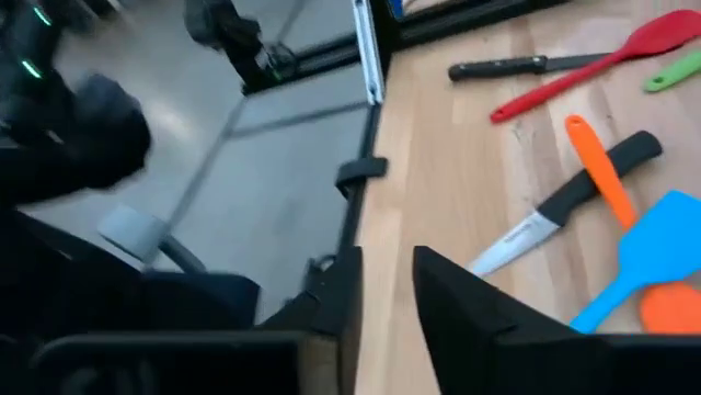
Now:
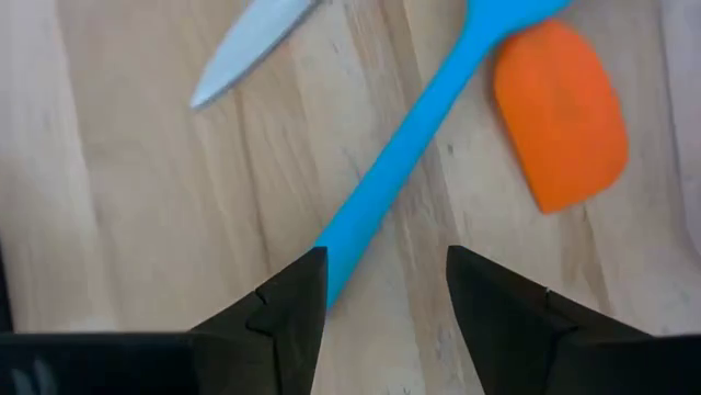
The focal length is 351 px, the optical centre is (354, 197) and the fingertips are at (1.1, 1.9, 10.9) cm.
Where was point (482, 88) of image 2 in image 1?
[632, 313]
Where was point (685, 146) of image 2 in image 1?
out of view
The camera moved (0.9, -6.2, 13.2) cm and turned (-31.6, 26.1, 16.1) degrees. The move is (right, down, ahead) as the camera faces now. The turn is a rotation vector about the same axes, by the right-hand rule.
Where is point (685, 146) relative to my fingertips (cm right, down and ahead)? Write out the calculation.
In image 1: out of view, so can't triangulate
Depth by eye ~ 11.5 cm
Right of the camera ~ 11.0 cm
Down from the camera ~ -1.7 cm
From the fingertips = (right, down, depth) - fingertips = (11.0, -1.7, 11.5) - (1.1, 1.9, 10.9) = (9.9, -3.6, 0.6) cm
Between the fingers? no
